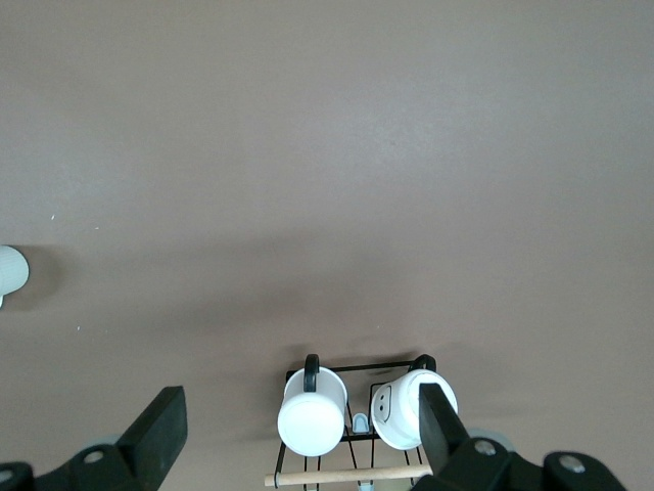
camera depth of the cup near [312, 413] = 502 mm
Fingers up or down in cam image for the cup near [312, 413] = down
